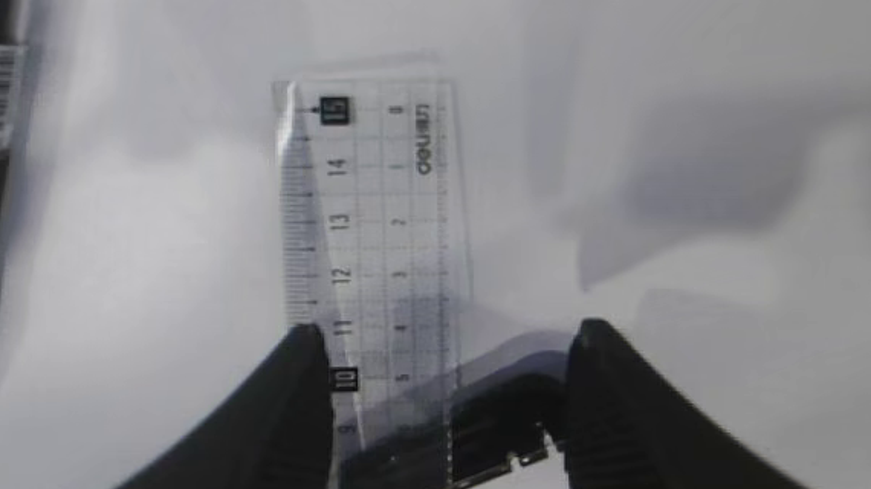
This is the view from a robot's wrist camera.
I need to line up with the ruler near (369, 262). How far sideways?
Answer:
My estimate is 1.4 cm to the left.
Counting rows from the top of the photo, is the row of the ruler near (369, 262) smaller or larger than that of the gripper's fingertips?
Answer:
The row number is smaller for the ruler near (369, 262).
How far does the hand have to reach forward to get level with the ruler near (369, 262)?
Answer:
Approximately 2.4 cm.
